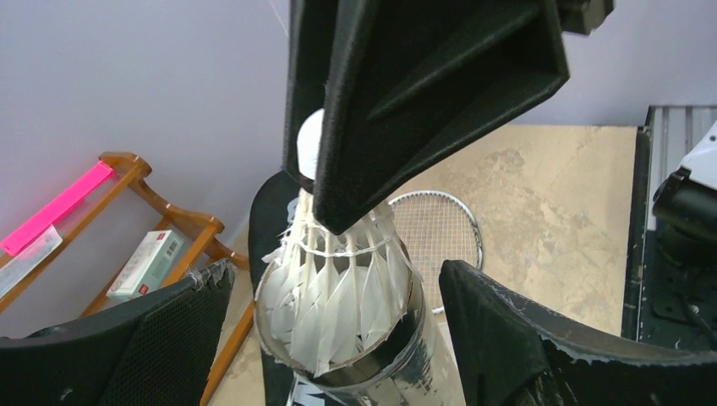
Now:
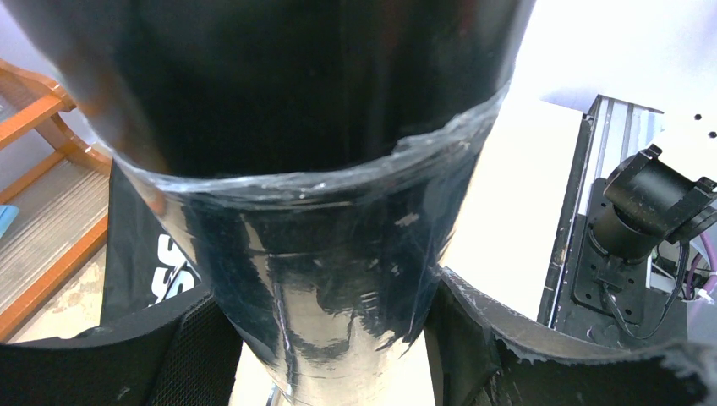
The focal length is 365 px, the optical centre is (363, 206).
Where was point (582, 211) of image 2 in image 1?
[650, 226]
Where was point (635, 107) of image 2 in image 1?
[693, 109]
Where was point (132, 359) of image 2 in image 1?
on the gripper
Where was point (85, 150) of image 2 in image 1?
[231, 255]
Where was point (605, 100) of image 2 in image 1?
[659, 109]
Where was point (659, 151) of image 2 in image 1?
[688, 172]
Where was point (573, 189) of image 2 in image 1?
[640, 206]
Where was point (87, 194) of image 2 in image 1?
[235, 286]
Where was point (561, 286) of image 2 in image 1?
[641, 303]
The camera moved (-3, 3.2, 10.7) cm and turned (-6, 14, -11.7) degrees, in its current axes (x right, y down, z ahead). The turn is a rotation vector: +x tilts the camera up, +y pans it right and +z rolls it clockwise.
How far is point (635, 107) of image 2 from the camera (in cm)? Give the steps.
In image 1: (693, 109)
Lens distortion: small
Without the rotation = (693, 109) rotated by (6, -14, 11.7) degrees = (577, 138)
Disparity in x = 577 - 635 = -58 px
Pixels from centre = 577 - 363 = 214 px
Depth = (focal length × move right - pixels from centre × move ahead) / disparity = (365 × (-3) - 214 × 10.7) / (-58) = (-1095 - 2289.8) / (-58) = -3384.8 / (-58) = 58.4 cm
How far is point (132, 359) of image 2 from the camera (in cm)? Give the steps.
In image 1: it moves with the camera, so can't triangulate
Depth by eye ≈ 6.7 cm
